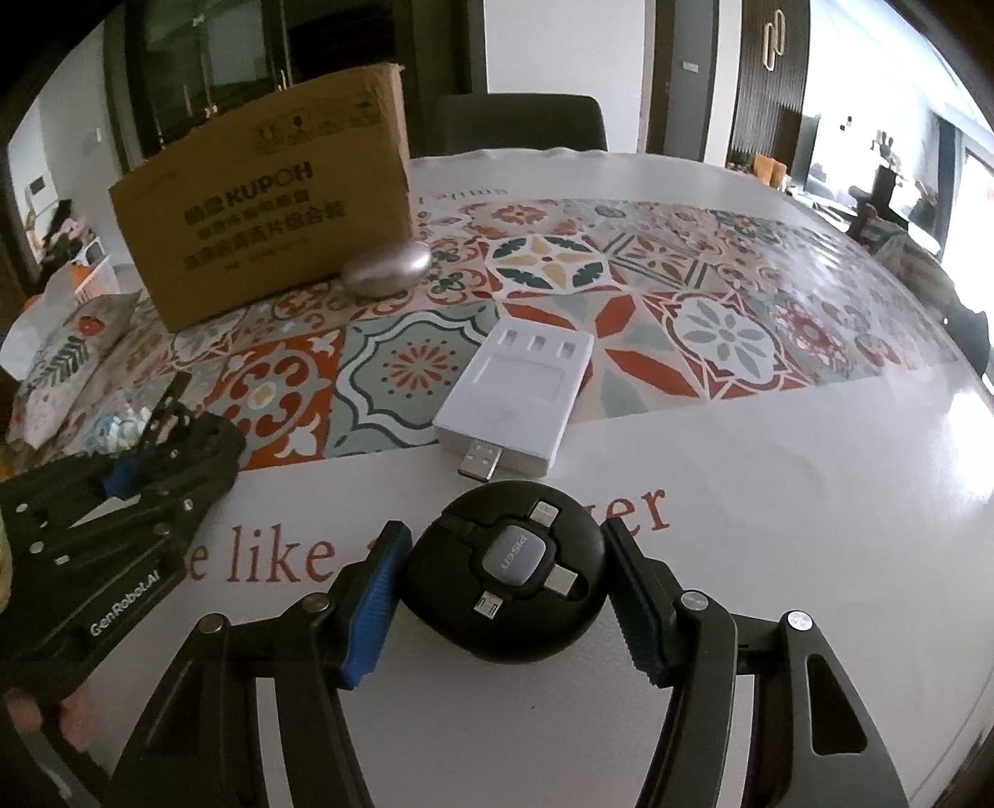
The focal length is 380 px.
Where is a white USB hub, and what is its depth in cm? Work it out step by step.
Location: (516, 389)
Endpoints: (463, 371), (572, 409)
Span in the image = sqrt((572 - 463)^2 + (409 - 371)^2) = 115 px
Actual span: about 4.8 cm
Distance from the camera = focal length * actual span / span in the image = 380 * 4.8 / 115 = 15.9 cm
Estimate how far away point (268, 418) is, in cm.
17.1
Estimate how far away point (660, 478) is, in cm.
14.6
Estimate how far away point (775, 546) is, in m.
0.123
